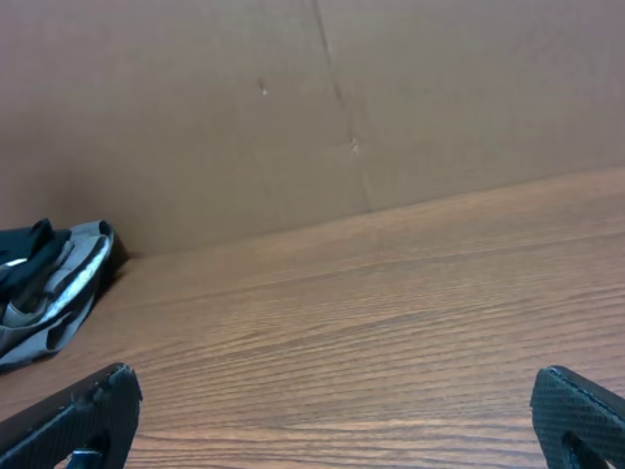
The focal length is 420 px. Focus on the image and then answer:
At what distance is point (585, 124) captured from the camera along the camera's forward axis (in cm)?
52.0

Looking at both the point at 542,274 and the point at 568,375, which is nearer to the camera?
the point at 568,375

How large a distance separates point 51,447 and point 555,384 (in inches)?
3.65

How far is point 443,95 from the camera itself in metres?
0.54

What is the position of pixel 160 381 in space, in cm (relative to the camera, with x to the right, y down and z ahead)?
(-15.2, 14.8, 43.4)

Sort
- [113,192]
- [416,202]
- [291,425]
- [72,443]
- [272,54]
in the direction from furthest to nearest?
[113,192]
[416,202]
[272,54]
[291,425]
[72,443]

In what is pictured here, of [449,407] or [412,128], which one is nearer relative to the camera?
[449,407]

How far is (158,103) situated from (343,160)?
0.28 metres

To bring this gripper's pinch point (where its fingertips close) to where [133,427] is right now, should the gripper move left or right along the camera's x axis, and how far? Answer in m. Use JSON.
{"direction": "left", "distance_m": 0.045}

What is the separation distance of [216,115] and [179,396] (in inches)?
15.21

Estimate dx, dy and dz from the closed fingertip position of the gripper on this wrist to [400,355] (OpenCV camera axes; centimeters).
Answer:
(7.1, 6.9, 26.4)

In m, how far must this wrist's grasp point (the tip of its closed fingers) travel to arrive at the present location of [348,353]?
0.29

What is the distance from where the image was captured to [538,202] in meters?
0.51

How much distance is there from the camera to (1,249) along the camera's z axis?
635 millimetres

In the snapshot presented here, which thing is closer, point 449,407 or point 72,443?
point 72,443

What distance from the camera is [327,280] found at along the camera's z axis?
50.5 cm

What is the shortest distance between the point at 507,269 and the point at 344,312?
0.17 m

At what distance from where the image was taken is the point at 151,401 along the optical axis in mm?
409

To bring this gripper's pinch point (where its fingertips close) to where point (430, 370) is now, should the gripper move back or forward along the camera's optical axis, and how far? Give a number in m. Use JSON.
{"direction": "forward", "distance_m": 0.237}

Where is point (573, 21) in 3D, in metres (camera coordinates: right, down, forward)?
(0.304, -0.248, 0.470)

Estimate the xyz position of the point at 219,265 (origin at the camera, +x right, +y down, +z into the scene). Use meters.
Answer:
(-0.139, 0.046, 0.645)

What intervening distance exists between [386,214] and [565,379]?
0.55m

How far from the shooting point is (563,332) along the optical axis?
320mm

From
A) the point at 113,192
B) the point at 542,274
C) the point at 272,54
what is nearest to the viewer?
the point at 542,274

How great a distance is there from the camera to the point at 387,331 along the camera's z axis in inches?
15.34

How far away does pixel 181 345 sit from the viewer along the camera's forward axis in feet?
1.57

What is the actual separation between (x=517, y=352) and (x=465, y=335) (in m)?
0.04
